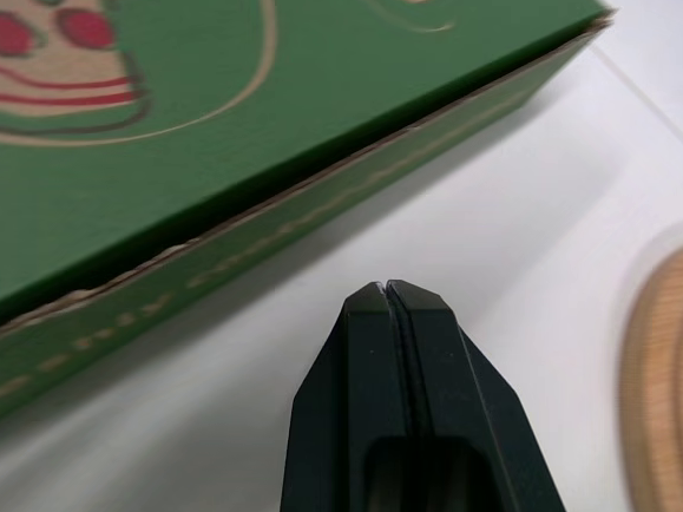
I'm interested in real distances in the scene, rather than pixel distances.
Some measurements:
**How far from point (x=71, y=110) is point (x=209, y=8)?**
Measured point to point, point (x=209, y=8) and point (x=71, y=110) are 3.8 cm apart.

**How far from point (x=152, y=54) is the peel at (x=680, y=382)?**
Measured point to point, the peel at (x=680, y=382) and point (x=152, y=54) are 18.4 cm apart.

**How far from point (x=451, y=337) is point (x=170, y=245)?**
Measured point to point, point (x=170, y=245) and point (x=451, y=337) are 5.4 cm apart.

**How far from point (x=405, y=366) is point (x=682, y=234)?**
Measured point to point, point (x=682, y=234) and point (x=405, y=366) are 17.9 cm apart.

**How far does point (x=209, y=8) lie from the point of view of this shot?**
From where the picture was taken, point (x=209, y=8) is about 10.1 cm away.

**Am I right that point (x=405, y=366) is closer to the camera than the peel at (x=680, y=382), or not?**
yep

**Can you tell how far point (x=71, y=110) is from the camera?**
From the lens, point (x=71, y=110) is about 8.5 cm away.

